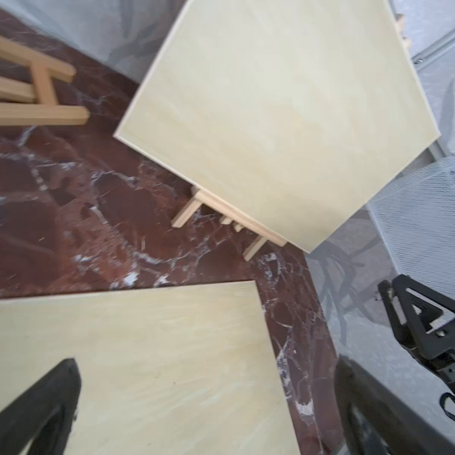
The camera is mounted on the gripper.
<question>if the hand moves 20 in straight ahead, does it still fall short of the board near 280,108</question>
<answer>No.</answer>
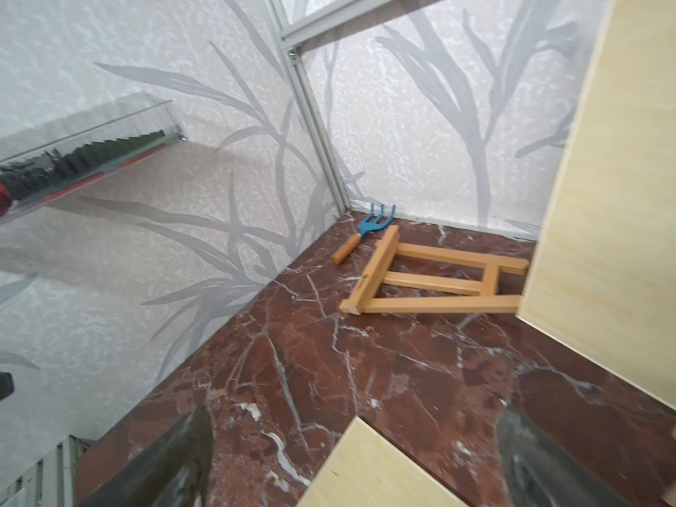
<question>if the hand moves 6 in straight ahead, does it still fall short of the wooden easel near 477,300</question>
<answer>Yes.</answer>
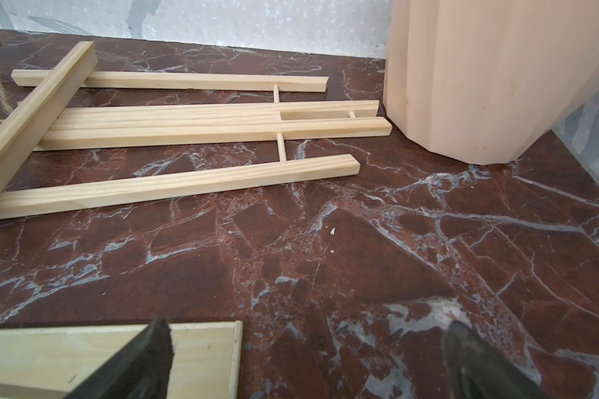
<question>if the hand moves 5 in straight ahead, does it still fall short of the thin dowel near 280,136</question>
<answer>Yes.</answer>
